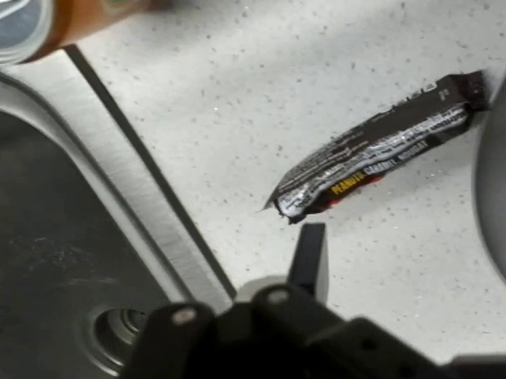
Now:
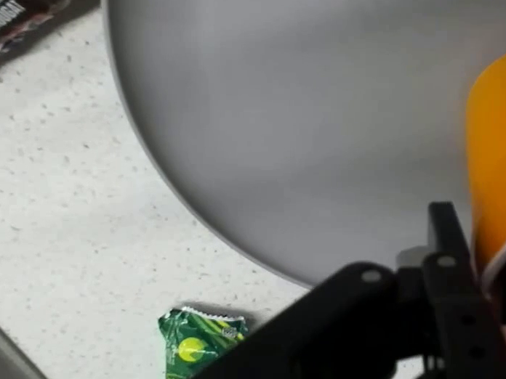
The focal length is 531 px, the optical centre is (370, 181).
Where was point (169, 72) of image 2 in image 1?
[505, 178]
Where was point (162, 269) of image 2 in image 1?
[450, 332]
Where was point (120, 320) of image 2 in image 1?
hidden
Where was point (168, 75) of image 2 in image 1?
[504, 181]
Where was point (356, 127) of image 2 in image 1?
out of view
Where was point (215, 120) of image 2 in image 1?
out of view
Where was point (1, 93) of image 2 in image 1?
[357, 202]
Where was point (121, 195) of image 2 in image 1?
[431, 274]
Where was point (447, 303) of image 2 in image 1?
on the gripper
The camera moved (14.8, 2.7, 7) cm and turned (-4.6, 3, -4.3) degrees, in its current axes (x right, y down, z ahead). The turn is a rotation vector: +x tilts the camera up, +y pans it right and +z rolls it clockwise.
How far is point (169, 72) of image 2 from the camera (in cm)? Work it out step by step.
Match in image 1: (505, 178)
Lens distortion: small
Corrected for the turn = (505, 178) rotated by (4.6, -3, 4.3) degrees = (478, 145)
Disparity in x = 478 - 169 = 309 px
Pixels from centre = 478 - 370 = 108 px
Depth = (focal length * move right - pixels from centre * move ahead) / disparity = (531 * 14.8 - 108 * 7) / 309 = (7858.8 - 756) / 309 = 7102.8 / 309 = 23.0 cm
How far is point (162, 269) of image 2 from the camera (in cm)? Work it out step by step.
Match in image 1: (450, 332)
Lens distortion: small
Corrected for the turn = (450, 332) rotated by (4.6, -3, 4.3) degrees = (411, 291)
Disparity in x = 411 - 162 = 249 px
Pixels from centre = 411 - 370 = 41 px
Depth = (focal length * move right - pixels from centre * move ahead) / disparity = (531 * 14.8 - 41 * 7) / 249 = (7858.8 - 287) / 249 = 7571.8 / 249 = 30.4 cm
